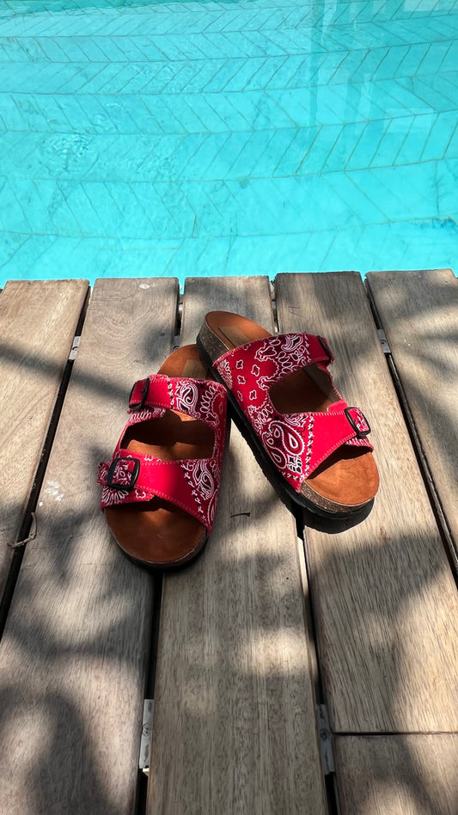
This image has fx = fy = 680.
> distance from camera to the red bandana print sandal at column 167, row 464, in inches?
~23.9 inches
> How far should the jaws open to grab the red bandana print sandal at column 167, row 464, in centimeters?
~9.7 centimeters
